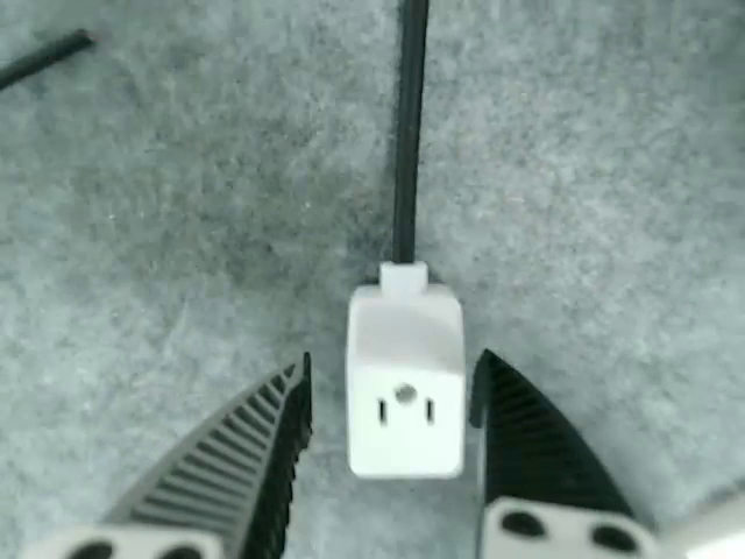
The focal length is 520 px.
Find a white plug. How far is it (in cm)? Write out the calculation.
Location: (404, 334)
Edges: (403, 265), (407, 477)
Apparent size = sqrt((407 - 403)^2 + (477 - 265)^2) = 212 px
Physical size: about 5.3 cm
Distance from the camera = focal length * physical size / apparent size = 520 * 5.3 / 212 = 13.0 cm
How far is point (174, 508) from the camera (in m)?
0.080
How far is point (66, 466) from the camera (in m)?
0.168
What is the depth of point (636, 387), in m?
0.152
